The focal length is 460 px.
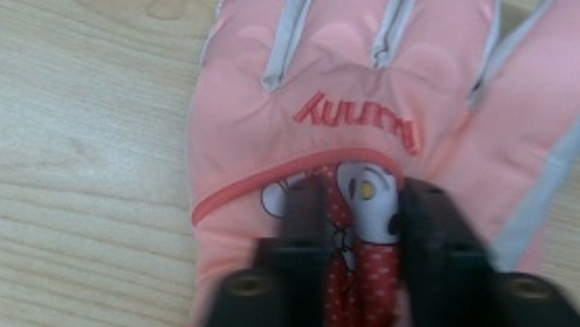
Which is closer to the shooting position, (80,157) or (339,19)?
(339,19)

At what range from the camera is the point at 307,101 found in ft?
0.339

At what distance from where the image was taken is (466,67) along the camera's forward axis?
112 mm

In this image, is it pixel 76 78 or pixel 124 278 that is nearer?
pixel 124 278

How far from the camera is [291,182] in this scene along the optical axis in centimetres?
9.7

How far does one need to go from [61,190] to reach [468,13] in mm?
121

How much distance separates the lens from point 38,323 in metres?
0.117

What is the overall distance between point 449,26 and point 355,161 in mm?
48

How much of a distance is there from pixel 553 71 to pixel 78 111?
131mm

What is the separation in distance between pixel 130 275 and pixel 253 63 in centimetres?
6.6

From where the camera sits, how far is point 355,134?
0.321 feet

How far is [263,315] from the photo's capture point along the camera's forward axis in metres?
0.063

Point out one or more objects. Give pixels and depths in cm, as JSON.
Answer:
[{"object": "pink glove", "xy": [376, 82], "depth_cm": 10.7}]

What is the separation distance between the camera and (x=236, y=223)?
0.098 metres

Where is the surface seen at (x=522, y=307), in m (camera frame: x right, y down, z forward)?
(0.034, 0.021, 0.062)

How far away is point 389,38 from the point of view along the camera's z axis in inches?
4.72

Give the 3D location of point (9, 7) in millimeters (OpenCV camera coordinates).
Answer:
(-90, -50, 154)

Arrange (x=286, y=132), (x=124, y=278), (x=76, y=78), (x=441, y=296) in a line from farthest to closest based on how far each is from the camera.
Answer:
(x=76, y=78)
(x=124, y=278)
(x=286, y=132)
(x=441, y=296)
